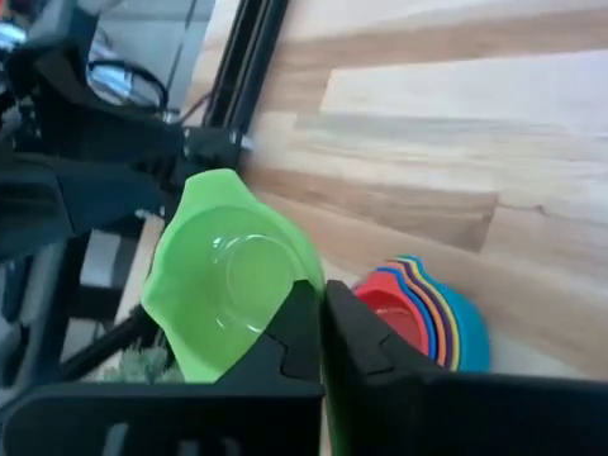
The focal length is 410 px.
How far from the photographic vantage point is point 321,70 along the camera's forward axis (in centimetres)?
41.0

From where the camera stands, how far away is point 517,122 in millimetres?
273

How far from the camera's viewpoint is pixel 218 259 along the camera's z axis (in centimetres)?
13.1

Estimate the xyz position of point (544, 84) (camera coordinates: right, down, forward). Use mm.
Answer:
(148, -89, 267)

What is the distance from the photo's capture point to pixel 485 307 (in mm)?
262

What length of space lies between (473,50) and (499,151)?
0.271ft

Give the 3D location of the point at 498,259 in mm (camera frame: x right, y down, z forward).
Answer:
(119, 19, 264)

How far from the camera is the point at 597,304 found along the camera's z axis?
226 millimetres

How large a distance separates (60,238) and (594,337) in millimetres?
264

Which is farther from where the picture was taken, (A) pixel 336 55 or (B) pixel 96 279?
(B) pixel 96 279

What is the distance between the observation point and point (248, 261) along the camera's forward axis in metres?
0.129

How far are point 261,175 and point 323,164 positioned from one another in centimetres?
8.6

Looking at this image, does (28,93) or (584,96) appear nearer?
(28,93)

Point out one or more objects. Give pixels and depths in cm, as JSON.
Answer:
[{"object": "green cup", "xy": [228, 274], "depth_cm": 13.2}]

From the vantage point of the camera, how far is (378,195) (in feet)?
1.094

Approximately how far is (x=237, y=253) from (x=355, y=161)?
0.244 m

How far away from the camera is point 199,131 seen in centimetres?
48.8

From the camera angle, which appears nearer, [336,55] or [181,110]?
[336,55]
